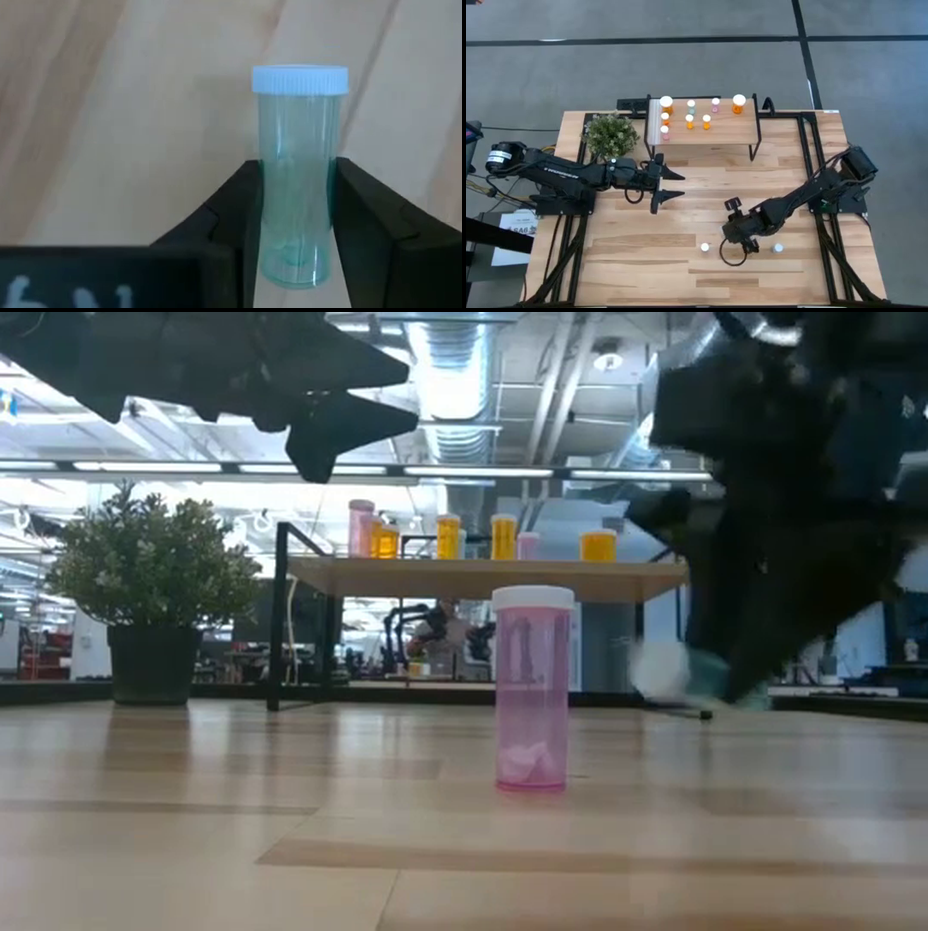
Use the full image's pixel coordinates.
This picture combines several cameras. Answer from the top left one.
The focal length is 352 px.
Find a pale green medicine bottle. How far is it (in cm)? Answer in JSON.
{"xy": [299, 179], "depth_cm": 9.7}
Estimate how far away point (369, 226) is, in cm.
7.2
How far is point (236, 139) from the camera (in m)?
0.126
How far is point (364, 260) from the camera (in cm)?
7.5
